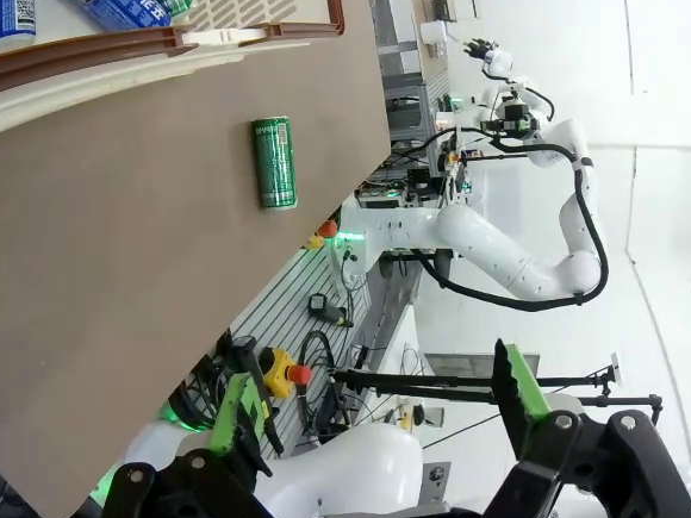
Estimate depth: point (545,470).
approximately 7.8 cm
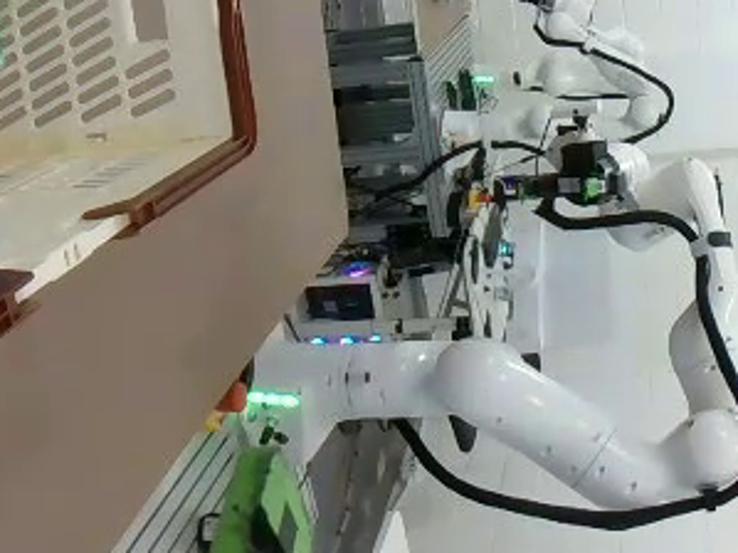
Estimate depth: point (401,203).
approximately 291.3 cm
